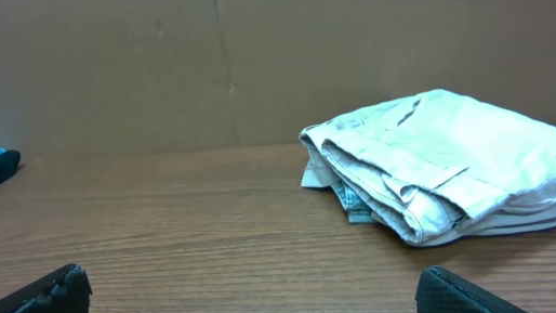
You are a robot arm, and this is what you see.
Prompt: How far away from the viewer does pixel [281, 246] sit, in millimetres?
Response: 390 mm.

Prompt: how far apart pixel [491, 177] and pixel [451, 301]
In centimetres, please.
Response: 32.9 cm.

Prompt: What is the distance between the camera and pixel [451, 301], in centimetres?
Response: 8.3 cm.

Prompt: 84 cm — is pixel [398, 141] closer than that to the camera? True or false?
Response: True.

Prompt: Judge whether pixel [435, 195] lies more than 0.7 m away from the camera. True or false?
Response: False.

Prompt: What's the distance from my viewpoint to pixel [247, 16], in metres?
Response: 0.537 m.

